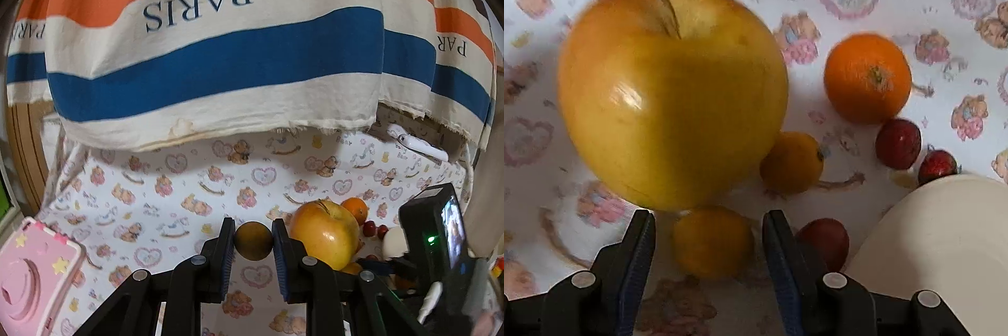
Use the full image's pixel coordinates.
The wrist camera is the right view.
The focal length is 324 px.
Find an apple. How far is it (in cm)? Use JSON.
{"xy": [672, 100], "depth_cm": 8.8}
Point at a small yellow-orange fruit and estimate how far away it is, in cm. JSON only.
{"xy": [714, 242], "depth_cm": 10.6}
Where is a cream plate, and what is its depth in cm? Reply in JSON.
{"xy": [967, 263], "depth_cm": 11.3}
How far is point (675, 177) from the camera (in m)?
0.098
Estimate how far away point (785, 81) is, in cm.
11.1
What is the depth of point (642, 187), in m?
0.102
